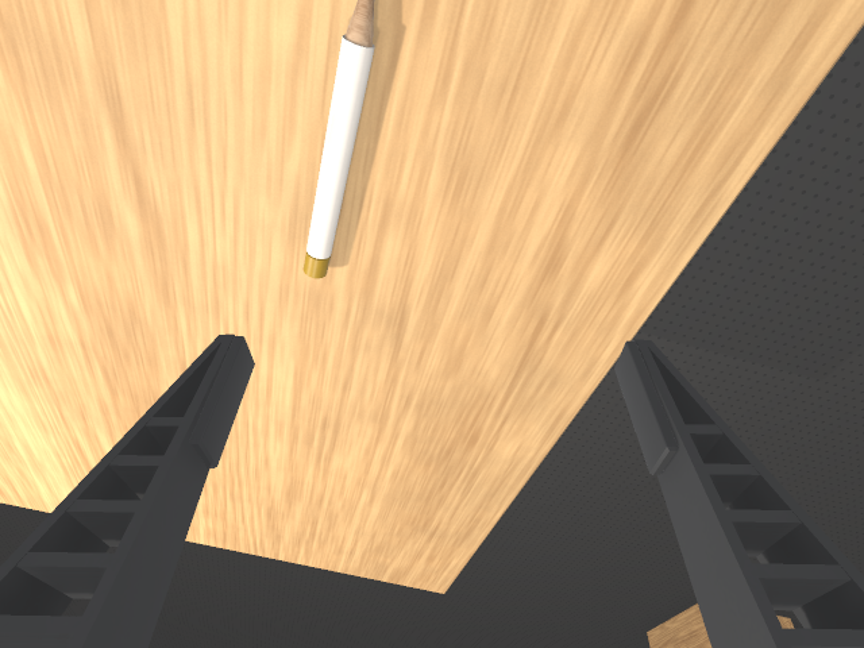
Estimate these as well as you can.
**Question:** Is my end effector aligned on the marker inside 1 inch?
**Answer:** no

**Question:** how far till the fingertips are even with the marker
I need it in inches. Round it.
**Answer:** 4 inches

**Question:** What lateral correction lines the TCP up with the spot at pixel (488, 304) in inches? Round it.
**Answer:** right 1 inch

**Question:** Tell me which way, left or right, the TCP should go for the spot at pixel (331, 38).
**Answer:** left

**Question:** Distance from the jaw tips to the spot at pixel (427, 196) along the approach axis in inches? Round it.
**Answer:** 5 inches

